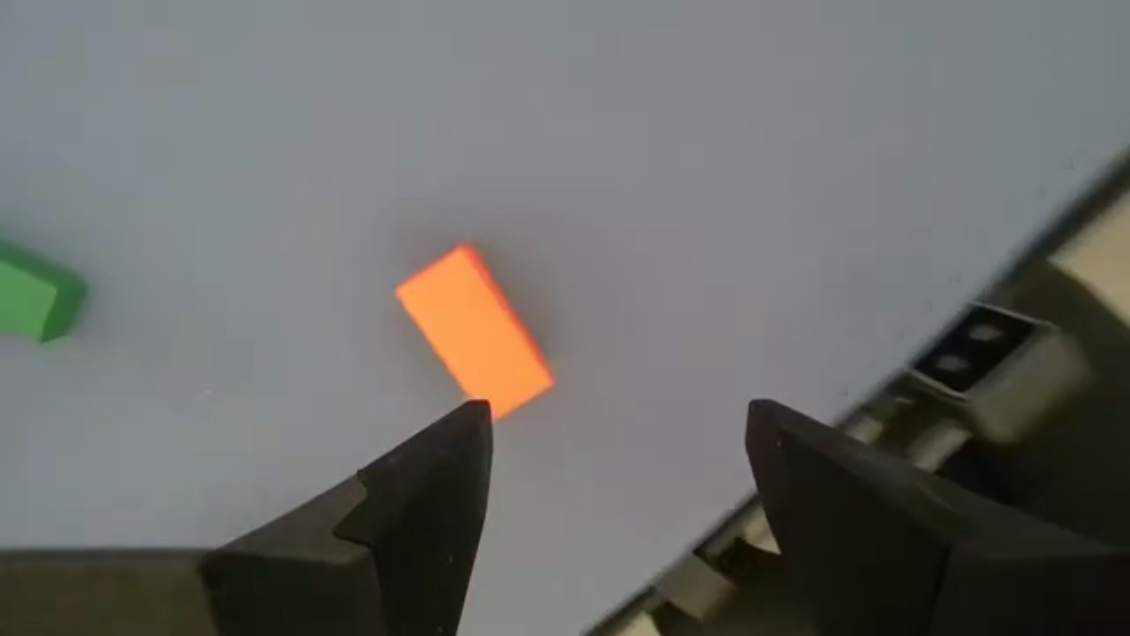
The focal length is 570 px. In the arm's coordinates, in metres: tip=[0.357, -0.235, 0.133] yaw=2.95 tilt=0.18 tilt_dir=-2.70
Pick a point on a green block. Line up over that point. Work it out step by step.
Green block: at (41, 288)
Spot straight below the gripper: (551, 298)
Error right in the image ~ -0.180 m
Error up in the image ~ 0.010 m
Image right, in the arm's axes = (cos(yaw), sin(yaw)) = (cos(2.95), sin(2.95)) = (-0.982, 0.190)
Image up, in the arm's axes = (-sin(yaw), cos(yaw)) = (-0.190, -0.982)
Move = error right * image right + error up * image up = -0.180 * (-0.982, 0.190) + 0.010 * (-0.190, -0.982) = (0.175, -0.044) m
New position = tip + move = (0.357, -0.235) + (0.175, -0.044) = (0.532, -0.279) m
Length of the move = sqrt(0.175**2 + (-0.044)**2) = 0.180 m
Already lined up (within 0.02 m)? 0.180 >= 0.02, so no
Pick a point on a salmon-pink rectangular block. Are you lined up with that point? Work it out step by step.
Salmon-pink rectangular block: at (452, 299)
Spot straight below the gripper: (551, 298)
Error right in the image ~ -0.038 m
Error up in the image ~ 0.005 m
Image right, in the arm's axes = (cos(yaw), sin(yaw)) = (cos(2.95), sin(2.95)) = (-0.982, 0.190)
Image up, in the arm's axes = (-sin(yaw), cos(yaw)) = (-0.190, -0.982)
Move = error right * image right + error up * image up = -0.038 * (-0.982, 0.190) + 0.005 * (-0.190, -0.982) = (0.036, -0.012) m
New position = tip + move = (0.357, -0.235) + (0.036, -0.012) = (0.393, -0.247) m
Length of the move = sqrt(0.036**2 + (-0.012)**2) = 0.038 m
Lined up (within 0.02 m)? 0.038 >= 0.02, so no
